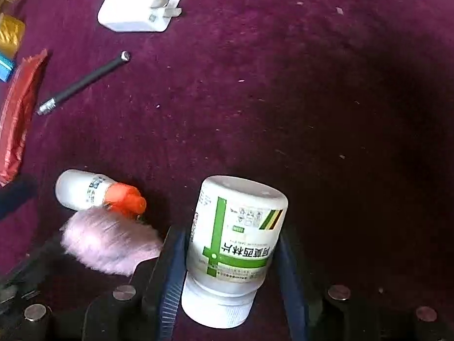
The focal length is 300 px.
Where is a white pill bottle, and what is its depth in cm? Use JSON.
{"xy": [238, 222], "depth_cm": 10.2}
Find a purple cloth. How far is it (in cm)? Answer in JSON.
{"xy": [333, 63], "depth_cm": 12.5}
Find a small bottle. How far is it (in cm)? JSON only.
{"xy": [104, 194], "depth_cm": 16.1}
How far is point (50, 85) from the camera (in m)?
0.278
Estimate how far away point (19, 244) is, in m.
0.276
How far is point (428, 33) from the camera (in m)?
0.101
